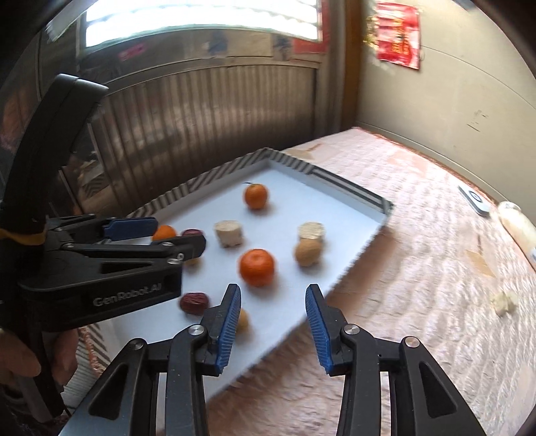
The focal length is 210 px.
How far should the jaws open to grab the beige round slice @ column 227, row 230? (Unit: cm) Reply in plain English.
In reality, the beige round slice @ column 227, row 230 is 2.7 centimeters wide.

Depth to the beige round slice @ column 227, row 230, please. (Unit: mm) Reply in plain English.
The estimated depth of the beige round slice @ column 227, row 230 from the camera is 208 millimeters.

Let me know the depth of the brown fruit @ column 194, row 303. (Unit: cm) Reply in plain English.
The distance from the camera to the brown fruit @ column 194, row 303 is 16.1 centimeters.

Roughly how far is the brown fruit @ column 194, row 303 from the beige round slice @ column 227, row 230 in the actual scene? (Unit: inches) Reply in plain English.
The direct distance between the brown fruit @ column 194, row 303 and the beige round slice @ column 227, row 230 works out to 3.2 inches.

